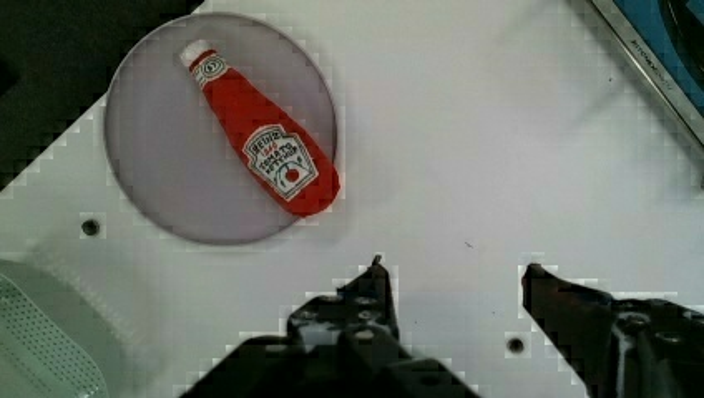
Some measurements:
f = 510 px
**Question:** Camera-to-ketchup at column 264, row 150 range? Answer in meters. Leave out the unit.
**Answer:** 0.456

